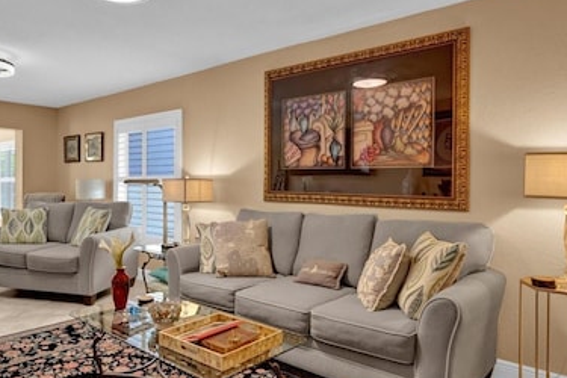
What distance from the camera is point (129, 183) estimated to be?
5.65 metres

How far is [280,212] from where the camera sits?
3.82 meters

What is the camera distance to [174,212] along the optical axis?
16.9 ft

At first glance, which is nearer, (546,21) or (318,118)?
(546,21)

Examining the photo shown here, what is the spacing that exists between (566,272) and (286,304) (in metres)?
1.53

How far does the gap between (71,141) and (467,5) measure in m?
5.70

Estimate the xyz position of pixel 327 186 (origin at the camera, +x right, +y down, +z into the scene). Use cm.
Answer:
(35, -2, 384)

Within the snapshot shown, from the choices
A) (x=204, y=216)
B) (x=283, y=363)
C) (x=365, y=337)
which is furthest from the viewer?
(x=204, y=216)

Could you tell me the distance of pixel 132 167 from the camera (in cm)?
570

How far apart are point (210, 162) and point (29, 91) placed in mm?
3047

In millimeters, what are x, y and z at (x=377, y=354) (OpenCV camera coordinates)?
(472, 861, 2404)

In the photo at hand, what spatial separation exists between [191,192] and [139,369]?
1.88 meters

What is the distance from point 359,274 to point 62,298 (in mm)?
3043

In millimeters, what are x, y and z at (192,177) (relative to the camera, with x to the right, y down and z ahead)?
(-1014, -124, 4807)

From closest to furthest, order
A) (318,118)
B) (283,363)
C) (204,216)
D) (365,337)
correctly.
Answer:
1. (365,337)
2. (283,363)
3. (318,118)
4. (204,216)

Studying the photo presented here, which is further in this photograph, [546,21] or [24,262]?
[24,262]

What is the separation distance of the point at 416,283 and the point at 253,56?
2.71 metres

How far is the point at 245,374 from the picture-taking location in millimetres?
2804

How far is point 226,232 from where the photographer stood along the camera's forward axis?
354cm

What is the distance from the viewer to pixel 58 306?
4.06 meters

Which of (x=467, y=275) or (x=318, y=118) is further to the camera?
(x=318, y=118)

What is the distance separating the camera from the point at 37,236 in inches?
184

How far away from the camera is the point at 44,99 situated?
6216 millimetres
